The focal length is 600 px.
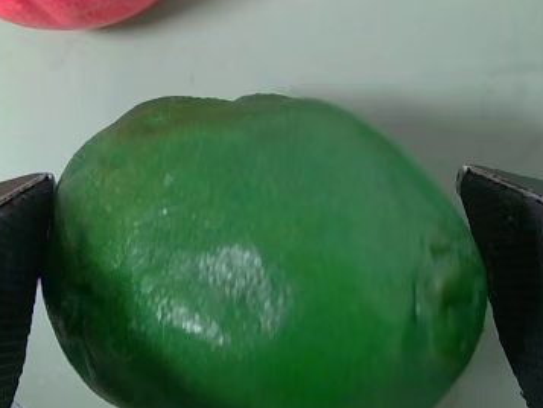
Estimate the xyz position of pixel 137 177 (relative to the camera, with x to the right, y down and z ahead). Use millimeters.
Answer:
(-18, -4, 78)

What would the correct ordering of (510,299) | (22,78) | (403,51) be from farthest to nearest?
1. (22,78)
2. (403,51)
3. (510,299)

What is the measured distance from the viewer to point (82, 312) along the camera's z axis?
0.078 meters

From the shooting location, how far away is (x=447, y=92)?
12.1 centimetres

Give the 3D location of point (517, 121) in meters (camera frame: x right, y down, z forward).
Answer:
(0.046, -0.016, 0.117)

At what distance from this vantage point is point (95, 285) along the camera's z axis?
0.076 m

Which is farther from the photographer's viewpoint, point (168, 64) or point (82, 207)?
point (168, 64)

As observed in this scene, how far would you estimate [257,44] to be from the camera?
0.131 metres

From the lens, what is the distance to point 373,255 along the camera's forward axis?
7.2 centimetres

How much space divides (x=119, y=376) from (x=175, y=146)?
3.0cm

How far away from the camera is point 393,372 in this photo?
72 mm

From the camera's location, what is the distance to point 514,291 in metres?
0.089

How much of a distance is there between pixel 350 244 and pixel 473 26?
0.233 ft

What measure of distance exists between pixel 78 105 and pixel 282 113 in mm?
75

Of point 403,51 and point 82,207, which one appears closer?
point 82,207

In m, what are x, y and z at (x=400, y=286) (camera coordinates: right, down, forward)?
(0.015, 0.009, 0.072)

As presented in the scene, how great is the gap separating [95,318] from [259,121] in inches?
1.32

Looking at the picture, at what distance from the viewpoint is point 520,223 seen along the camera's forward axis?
0.284 feet

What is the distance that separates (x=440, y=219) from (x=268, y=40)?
0.222 feet

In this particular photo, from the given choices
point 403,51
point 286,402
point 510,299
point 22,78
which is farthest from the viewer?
point 22,78

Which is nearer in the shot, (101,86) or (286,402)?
(286,402)

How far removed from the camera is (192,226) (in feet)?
0.237
